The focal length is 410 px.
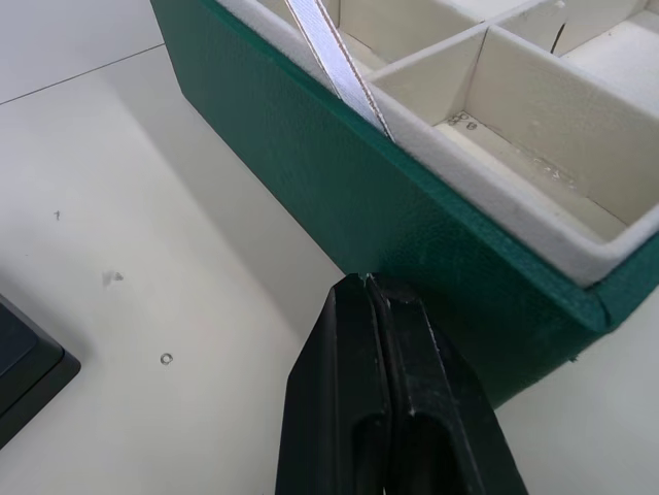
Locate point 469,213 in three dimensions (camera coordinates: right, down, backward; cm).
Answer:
(2.3, -0.6, -6.8)

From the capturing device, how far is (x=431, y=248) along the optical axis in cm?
7.6

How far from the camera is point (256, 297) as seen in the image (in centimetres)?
12.6

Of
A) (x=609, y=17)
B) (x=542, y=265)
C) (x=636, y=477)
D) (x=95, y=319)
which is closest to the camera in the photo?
(x=542, y=265)

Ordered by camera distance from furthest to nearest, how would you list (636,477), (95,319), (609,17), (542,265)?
(609,17) → (95,319) → (636,477) → (542,265)

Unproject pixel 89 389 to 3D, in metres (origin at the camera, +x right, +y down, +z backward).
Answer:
(-0.066, 0.039, -0.111)

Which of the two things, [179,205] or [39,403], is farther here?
[179,205]

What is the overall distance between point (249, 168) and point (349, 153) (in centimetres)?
7.8

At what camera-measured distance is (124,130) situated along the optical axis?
171mm

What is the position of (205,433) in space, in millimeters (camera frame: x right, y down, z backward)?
(-32, 48, -104)

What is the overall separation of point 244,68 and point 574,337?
9.7cm

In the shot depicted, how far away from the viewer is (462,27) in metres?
0.14

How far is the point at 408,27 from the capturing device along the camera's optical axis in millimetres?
163

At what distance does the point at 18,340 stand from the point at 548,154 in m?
0.17

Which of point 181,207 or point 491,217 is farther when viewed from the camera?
point 181,207

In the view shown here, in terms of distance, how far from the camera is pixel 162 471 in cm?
9.9

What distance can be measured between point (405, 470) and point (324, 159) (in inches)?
2.57

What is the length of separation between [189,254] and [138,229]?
0.02m

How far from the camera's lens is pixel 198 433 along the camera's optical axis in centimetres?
10.4

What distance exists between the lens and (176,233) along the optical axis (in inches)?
5.52

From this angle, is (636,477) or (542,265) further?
(636,477)

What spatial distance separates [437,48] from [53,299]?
5.77 inches

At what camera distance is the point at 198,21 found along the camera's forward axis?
0.12m
